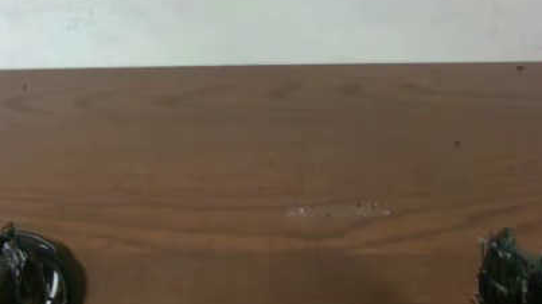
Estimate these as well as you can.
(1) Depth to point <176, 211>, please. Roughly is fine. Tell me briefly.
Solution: Depth: 37 centimetres.
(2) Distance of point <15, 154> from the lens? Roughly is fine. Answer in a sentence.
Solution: Its depth is about 44 centimetres.
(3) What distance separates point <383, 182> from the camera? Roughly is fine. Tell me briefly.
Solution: Approximately 39 centimetres.
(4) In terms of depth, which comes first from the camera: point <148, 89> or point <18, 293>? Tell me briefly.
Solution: Should be point <18, 293>.
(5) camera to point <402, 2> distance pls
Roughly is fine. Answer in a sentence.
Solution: The camera is 56 centimetres from point <402, 2>.
